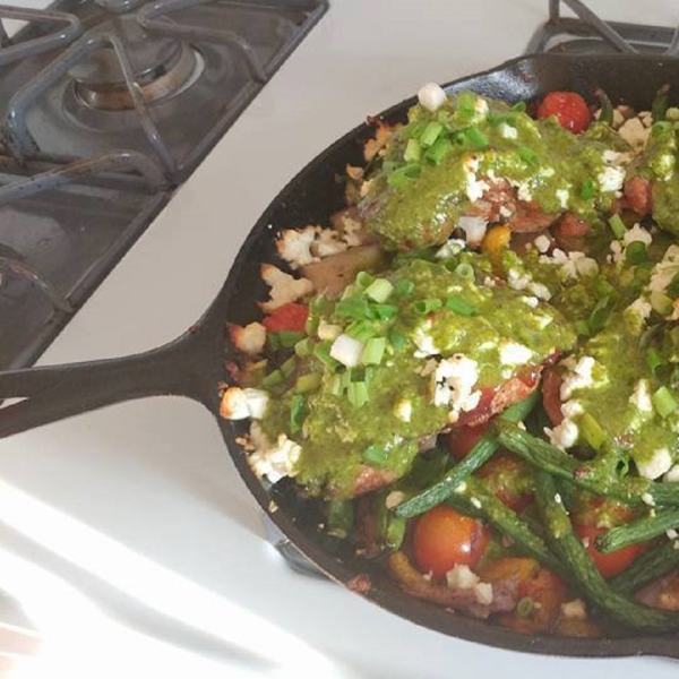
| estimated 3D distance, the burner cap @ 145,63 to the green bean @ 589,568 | 42.5cm |
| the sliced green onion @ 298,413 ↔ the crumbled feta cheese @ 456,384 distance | 7.1cm |
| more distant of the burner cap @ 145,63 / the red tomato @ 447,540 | the burner cap |
